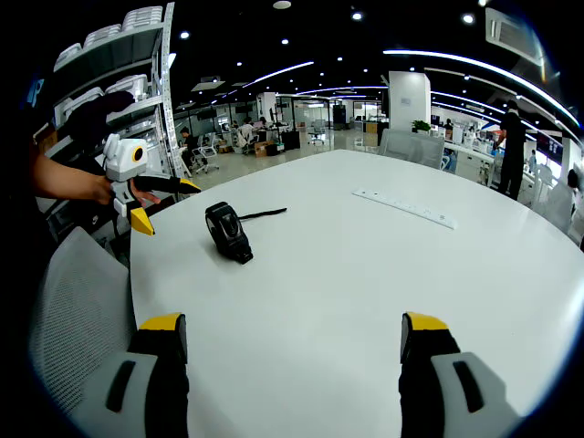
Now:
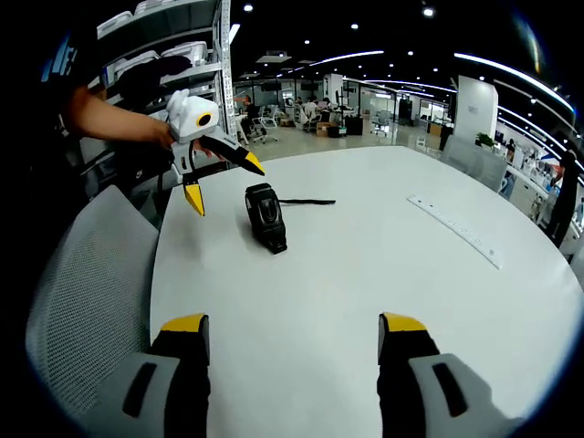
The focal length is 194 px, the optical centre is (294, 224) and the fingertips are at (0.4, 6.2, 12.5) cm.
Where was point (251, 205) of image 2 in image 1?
[213, 224]
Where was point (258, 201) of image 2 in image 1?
[219, 217]
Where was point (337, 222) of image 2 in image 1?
[294, 226]
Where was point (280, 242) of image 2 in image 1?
[246, 252]
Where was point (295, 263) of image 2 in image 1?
[263, 267]
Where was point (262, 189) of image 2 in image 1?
[220, 207]
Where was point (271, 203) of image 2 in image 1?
[231, 217]
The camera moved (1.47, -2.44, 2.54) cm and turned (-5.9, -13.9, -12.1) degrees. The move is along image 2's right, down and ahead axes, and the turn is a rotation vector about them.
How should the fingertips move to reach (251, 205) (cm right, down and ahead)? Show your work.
Match in image 1: (213, 224)
Lens distortion: too large to triangulate
Depth by eye ≈ 29.3 cm
Right of the camera ≈ -6.7 cm
Down from the camera ≈ -3.0 cm
From the fingertips = (right, down, depth) - fingertips = (-6.7, -3.0, 29.3) - (0.4, 6.2, 12.5) = (-7.1, -9.2, 16.8) cm
Between the fingers? no
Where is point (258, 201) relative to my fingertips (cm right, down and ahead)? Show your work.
Match in image 1: (219, 217)
Lens distortion: too large to triangulate
Depth by eye ≈ 28.4 cm
Right of the camera ≈ -5.4 cm
Down from the camera ≈ -3.5 cm
From the fingertips = (right, down, depth) - fingertips = (-5.4, -3.5, 28.4) - (0.4, 6.2, 12.5) = (-5.8, -9.7, 15.9) cm
Between the fingers? no
